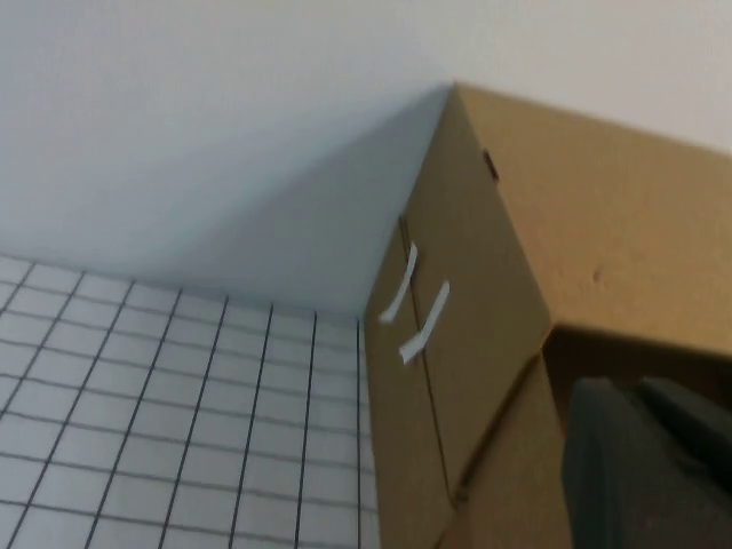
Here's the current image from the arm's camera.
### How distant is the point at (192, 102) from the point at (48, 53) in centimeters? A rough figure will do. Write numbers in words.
Twelve centimetres

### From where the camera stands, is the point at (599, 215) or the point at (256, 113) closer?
The point at (599, 215)

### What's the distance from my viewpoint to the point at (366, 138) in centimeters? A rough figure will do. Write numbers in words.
Sixty centimetres

